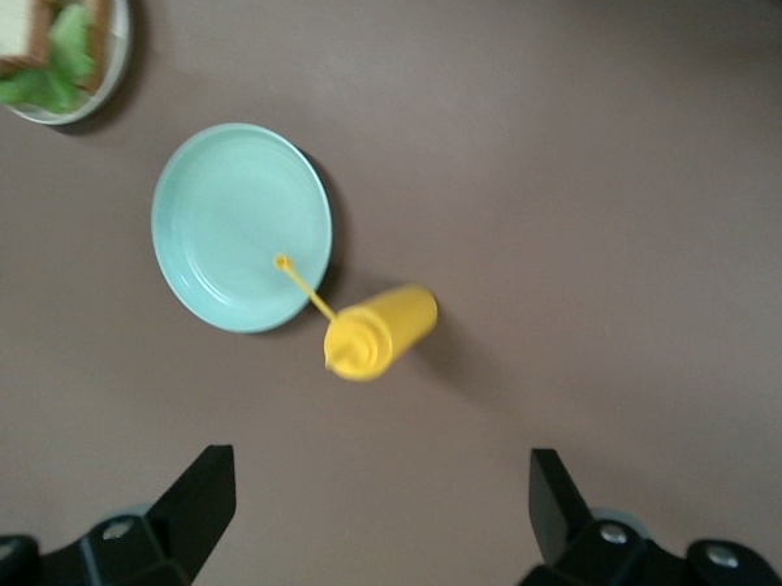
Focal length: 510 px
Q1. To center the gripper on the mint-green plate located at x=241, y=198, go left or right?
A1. Left.

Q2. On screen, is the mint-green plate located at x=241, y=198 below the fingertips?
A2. No.

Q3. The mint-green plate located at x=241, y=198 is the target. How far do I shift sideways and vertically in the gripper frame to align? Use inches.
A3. 6.4 in left, 3.8 in up.

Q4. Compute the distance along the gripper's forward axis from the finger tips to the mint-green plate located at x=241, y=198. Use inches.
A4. Around 13.7 in.

